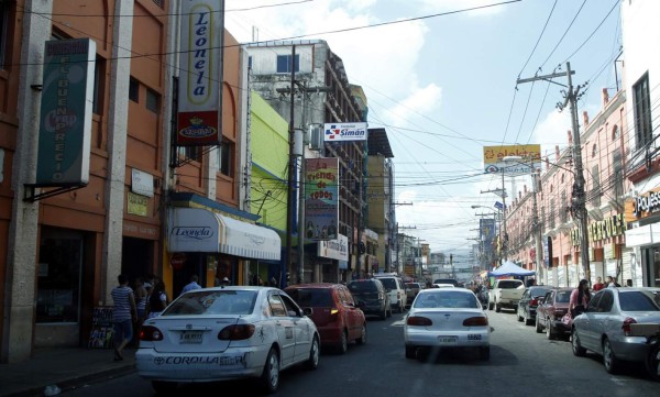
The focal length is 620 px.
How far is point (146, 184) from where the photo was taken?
56.2 ft

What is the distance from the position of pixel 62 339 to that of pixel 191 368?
736 centimetres

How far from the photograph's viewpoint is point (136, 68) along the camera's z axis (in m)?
16.9

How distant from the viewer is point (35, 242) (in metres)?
12.5

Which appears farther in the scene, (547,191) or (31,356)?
(547,191)

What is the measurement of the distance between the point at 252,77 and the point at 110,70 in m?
28.1

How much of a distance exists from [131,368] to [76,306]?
3.79 m

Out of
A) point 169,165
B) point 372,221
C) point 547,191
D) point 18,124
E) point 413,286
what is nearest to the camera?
point 18,124

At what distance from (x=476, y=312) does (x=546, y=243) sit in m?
38.5

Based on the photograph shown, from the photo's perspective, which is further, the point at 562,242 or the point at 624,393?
the point at 562,242

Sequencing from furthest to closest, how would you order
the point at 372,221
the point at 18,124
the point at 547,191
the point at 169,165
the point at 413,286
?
the point at 372,221, the point at 547,191, the point at 413,286, the point at 169,165, the point at 18,124

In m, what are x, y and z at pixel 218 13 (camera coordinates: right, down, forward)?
(-3.33, -5.50, 18.47)

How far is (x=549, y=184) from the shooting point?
4884 centimetres

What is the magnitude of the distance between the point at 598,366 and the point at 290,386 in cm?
605

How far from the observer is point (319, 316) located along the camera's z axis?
13711 mm

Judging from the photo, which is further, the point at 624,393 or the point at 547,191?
the point at 547,191

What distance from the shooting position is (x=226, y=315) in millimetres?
8500

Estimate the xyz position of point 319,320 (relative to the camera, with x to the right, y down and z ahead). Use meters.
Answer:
(-0.23, 2.69, 13.68)

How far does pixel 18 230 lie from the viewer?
11938 millimetres

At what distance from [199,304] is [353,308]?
21.8 feet

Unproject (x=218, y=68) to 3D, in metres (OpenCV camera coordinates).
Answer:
(-3.27, -3.80, 18.16)

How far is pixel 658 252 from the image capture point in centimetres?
2438

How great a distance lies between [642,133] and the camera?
2459cm
